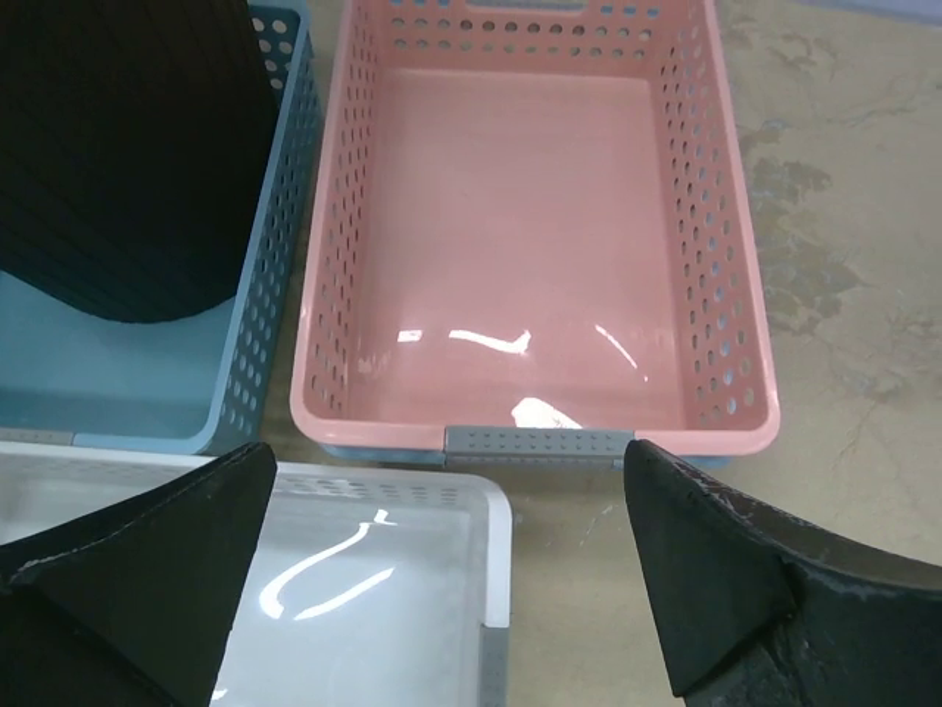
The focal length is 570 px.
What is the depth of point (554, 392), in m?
0.37
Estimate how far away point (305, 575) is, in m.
0.33
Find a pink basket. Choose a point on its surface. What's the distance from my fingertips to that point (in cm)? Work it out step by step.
Where the fingertips would meet: pixel (446, 455), depth: about 14.8 cm
Pink basket: pixel (515, 221), depth: about 40.8 cm
Ahead = object depth - fingertip depth = 40.8 - 14.8 = 26.0 cm
Right of the fingertips: about 3.5 cm
Down from the fingertips: about -12.2 cm
Straight-line distance = sqrt(ahead^2 + right^2 + down^2) = sqrt(26.0^2 + 3.5^2 + (-12.2)^2) = 28.9 cm
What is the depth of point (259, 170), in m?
0.34
